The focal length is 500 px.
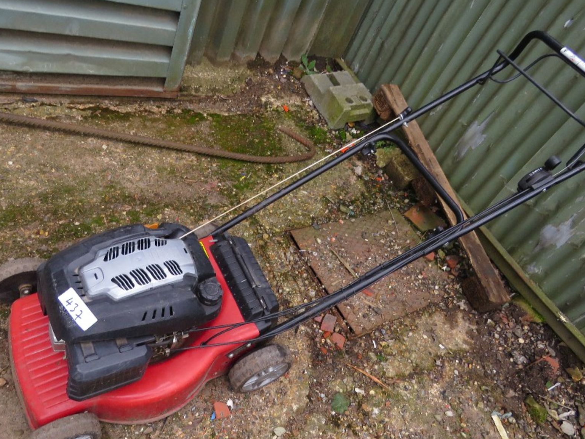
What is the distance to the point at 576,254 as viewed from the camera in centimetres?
297

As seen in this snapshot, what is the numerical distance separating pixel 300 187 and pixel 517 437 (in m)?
2.01

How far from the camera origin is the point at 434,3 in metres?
3.55

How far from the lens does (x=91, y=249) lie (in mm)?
1870

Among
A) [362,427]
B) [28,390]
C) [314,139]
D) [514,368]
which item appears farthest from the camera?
[314,139]

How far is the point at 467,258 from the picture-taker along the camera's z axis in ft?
10.7

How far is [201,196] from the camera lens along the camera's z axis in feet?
10.4

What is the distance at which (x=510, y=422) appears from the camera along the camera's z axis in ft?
9.13

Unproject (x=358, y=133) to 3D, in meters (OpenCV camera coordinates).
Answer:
(0.53, -0.68, 4.02)

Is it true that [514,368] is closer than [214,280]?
No

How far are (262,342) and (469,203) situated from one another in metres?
1.90

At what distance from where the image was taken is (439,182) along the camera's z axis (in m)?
3.39

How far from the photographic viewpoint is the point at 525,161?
10.2 ft

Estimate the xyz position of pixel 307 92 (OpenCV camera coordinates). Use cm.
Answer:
(12, -105, 416)

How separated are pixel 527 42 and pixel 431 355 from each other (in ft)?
5.73

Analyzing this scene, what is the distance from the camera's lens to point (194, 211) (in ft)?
10.1

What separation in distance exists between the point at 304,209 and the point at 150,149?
1.09 metres

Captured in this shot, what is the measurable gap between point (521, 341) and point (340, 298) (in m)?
1.66

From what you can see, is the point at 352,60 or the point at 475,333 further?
the point at 352,60

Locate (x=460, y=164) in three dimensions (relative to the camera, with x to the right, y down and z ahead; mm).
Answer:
(1166, -383, 3510)

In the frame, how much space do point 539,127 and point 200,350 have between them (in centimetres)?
234

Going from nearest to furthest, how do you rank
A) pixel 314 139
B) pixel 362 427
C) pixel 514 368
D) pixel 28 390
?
pixel 28 390, pixel 362 427, pixel 514 368, pixel 314 139

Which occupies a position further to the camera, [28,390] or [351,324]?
[351,324]
